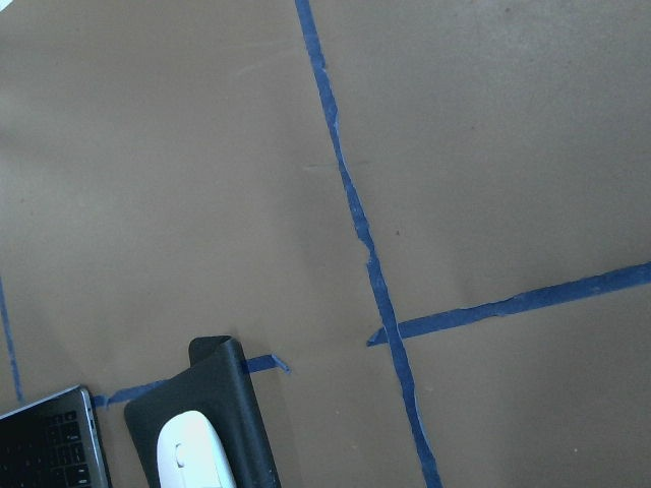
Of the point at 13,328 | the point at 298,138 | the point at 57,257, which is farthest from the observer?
the point at 13,328

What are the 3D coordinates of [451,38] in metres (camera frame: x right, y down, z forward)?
(0.073, -0.120, 0.276)

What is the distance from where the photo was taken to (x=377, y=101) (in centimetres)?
29.6

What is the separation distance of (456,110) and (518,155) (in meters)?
0.04

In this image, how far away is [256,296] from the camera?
0.34 metres

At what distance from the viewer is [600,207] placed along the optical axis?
0.24 m

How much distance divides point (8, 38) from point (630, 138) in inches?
21.81

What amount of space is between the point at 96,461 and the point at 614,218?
42.8 centimetres

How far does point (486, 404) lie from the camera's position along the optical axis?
0.872ft

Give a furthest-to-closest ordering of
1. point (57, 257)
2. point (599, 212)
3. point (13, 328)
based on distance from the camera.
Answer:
point (13, 328) → point (57, 257) → point (599, 212)

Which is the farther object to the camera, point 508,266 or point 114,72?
point 114,72

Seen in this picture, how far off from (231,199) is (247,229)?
0.03m

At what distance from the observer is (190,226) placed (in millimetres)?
364

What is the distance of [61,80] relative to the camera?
0.44 metres

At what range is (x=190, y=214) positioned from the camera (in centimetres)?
36.4

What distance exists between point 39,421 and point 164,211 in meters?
0.24

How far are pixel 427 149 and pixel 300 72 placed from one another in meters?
0.11

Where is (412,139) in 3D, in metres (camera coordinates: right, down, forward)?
(0.052, -0.062, 0.286)

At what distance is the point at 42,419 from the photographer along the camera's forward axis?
0.43m

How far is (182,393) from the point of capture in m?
0.36

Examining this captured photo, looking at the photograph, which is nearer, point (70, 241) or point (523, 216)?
point (523, 216)

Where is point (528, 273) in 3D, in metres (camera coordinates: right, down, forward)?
(0.110, 0.017, 0.257)

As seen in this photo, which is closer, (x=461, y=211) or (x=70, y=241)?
(x=461, y=211)
